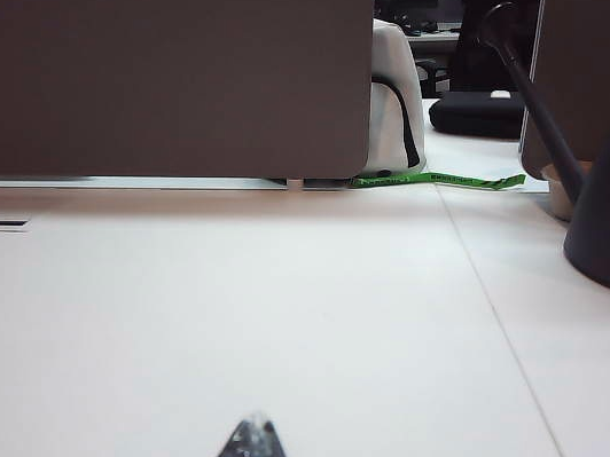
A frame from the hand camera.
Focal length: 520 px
[request] I need to know which is nearer the camera, the surface at (253, 39) or the surface at (507, 306).
(A) the surface at (507, 306)
(B) the surface at (253, 39)
[reply] A
[request] Looking at this photo, is the surface at (358, 393) or the surface at (481, 198) farther from where the picture was taken?
(A) the surface at (481, 198)
(B) the surface at (358, 393)
[reply] A
[request] Give an estimate of the distance between the surface at (52, 316) and the surface at (358, 393).
(A) 27.5 centimetres
(B) 43.7 centimetres
[reply] A
[request] depth of the surface at (52, 316)
(A) 26.8 centimetres
(B) 45.6 centimetres
(C) 77.6 centimetres
[reply] B
[request] I'm wondering how far the surface at (20, 394) is from the surface at (253, 39).
(A) 80.8 centimetres
(B) 46.8 centimetres
(C) 27.1 centimetres
(D) 139.4 centimetres
[reply] B
[request] what is distance between the surface at (481, 198) and the surface at (507, 306)
(A) 13.0 centimetres
(B) 117.4 centimetres
(C) 56.3 centimetres
(D) 27.0 centimetres
[reply] D
[request] quick q: the surface at (20, 394) under 21 centimetres from the cam?
(A) Yes
(B) No
[reply] B
